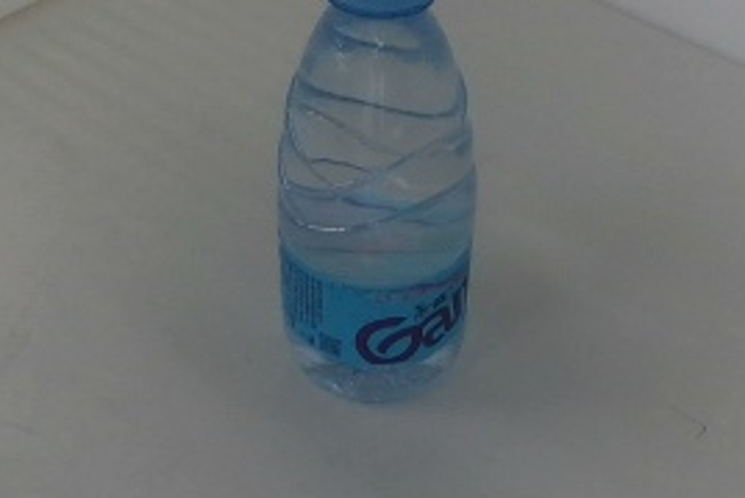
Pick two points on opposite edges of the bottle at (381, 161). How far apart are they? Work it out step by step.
Real span: about 5.9 cm
Opposite edges: (279, 161), (471, 161)
Apparent span = 471 - 279 = 192 px
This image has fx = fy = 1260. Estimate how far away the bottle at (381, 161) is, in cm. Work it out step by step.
Depth = focal length * real span / apparent span = 1260 * 5.9 / 192 = 38.7 cm
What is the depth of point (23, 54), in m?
0.58
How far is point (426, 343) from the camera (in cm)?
41.9
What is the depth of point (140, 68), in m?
0.58
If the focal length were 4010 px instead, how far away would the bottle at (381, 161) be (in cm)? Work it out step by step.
Depth = focal length * real span / apparent span = 4010 * 5.9 / 192 = 123.2 cm
